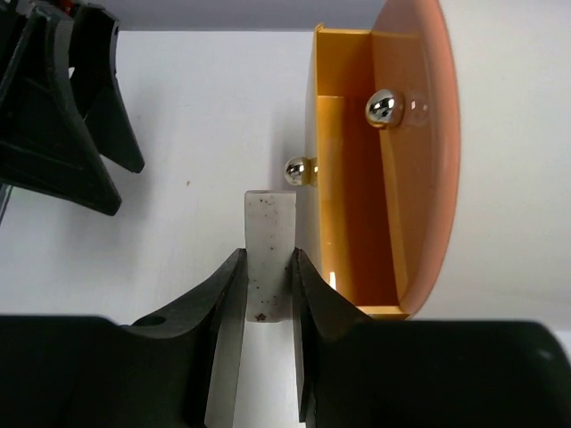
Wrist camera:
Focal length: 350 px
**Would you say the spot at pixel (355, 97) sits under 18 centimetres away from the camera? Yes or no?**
No

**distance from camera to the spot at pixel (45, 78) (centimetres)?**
18.6 centimetres

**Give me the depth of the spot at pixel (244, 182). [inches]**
16.3 inches

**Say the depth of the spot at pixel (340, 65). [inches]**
11.4 inches

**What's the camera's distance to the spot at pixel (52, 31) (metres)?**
0.174 metres

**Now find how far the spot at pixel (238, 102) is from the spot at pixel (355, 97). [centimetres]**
19.6 centimetres

